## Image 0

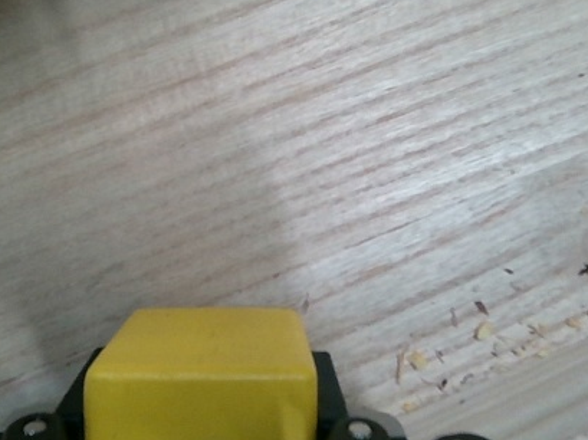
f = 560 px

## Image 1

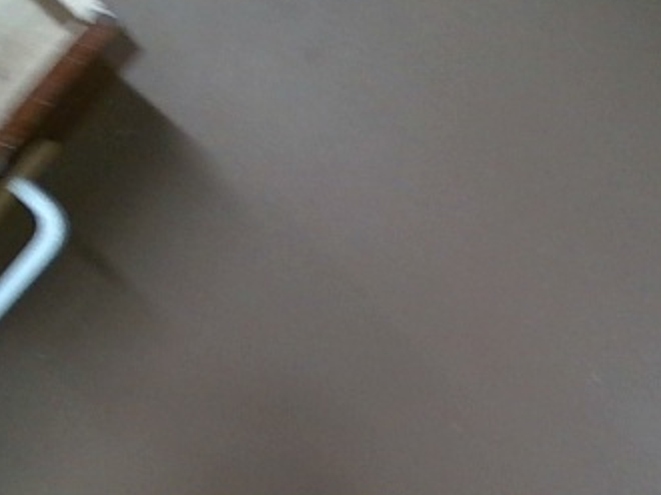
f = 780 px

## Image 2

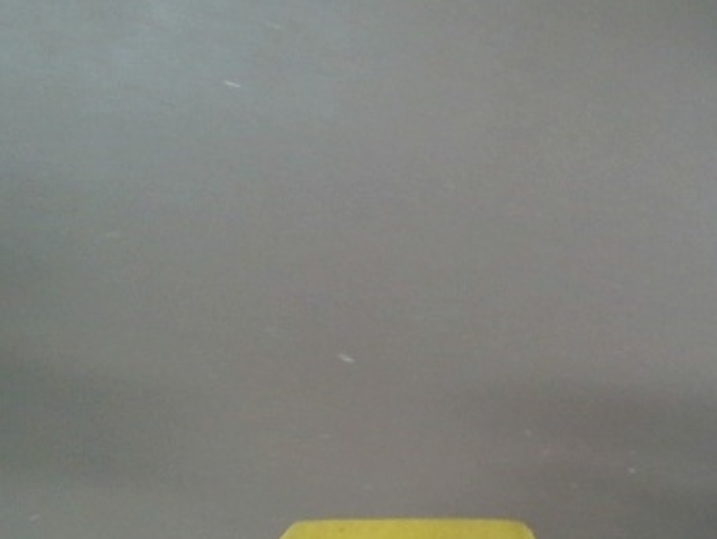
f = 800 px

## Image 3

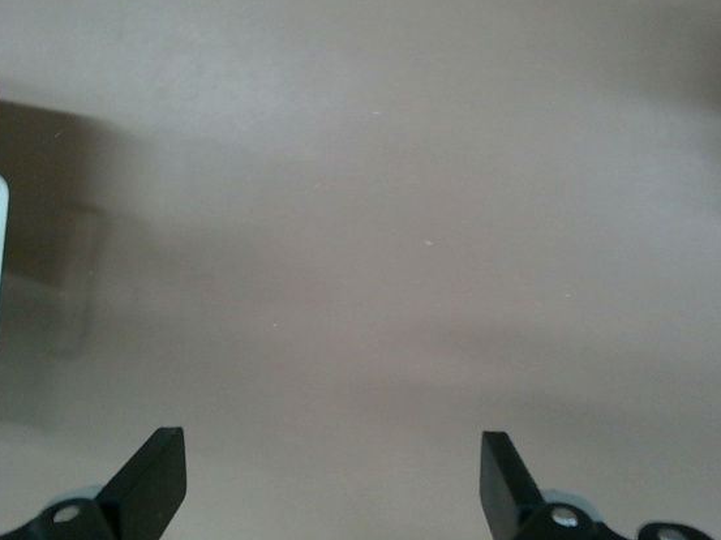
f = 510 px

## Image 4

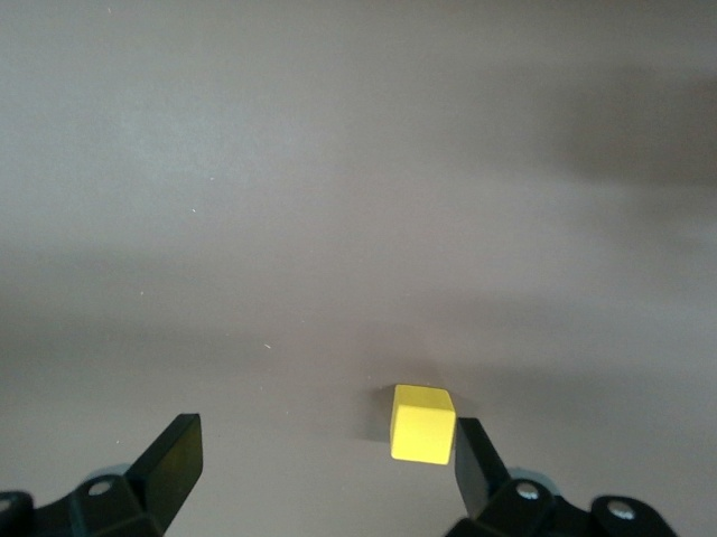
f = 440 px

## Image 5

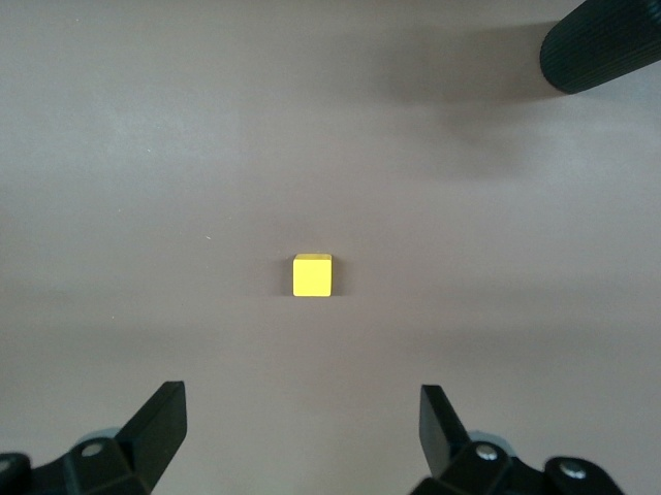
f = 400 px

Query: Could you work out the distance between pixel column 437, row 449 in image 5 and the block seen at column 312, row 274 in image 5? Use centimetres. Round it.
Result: 40
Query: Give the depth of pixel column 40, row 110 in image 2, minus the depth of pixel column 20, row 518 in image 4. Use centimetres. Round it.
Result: 32
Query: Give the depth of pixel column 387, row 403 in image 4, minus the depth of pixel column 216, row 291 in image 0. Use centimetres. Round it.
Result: 25
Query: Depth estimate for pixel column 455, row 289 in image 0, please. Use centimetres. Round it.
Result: 18
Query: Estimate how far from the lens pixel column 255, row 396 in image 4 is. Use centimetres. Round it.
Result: 42
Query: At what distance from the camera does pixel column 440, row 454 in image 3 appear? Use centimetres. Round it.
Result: 57
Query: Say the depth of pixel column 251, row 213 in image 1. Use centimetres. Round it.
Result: 49
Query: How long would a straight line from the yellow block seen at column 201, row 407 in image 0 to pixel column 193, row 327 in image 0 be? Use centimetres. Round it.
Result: 3
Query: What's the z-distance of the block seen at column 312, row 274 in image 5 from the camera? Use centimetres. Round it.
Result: 52
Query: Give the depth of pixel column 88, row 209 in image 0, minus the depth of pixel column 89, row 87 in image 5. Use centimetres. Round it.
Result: -37
